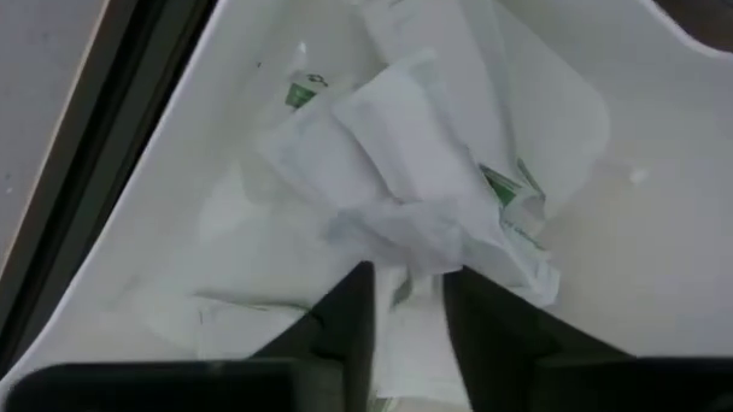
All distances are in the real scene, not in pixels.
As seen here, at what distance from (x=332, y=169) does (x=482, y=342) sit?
0.067 meters

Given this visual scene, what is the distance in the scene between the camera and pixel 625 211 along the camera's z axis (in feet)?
0.519

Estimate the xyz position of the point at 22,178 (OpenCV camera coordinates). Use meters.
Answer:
(-0.121, -0.010, 0.137)

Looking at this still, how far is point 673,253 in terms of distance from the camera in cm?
16.9

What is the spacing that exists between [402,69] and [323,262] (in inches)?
3.02

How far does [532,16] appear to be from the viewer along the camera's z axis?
0.404 feet

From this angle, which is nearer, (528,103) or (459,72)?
(459,72)

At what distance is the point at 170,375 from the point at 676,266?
0.208m

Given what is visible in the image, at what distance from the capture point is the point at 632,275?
0.562ft

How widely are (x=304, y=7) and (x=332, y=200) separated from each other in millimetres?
57

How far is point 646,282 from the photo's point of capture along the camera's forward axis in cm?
17.4

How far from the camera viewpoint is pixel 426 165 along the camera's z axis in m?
0.110

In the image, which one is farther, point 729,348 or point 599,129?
point 729,348

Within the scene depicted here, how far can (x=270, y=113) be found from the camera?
0.415ft

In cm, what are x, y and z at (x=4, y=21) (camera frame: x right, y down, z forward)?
(-11.0, -5.6, 11.8)

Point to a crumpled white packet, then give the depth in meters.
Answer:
(402, 177), 0.112 meters

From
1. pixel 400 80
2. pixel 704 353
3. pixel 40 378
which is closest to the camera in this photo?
pixel 40 378

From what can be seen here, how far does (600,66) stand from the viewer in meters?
0.132
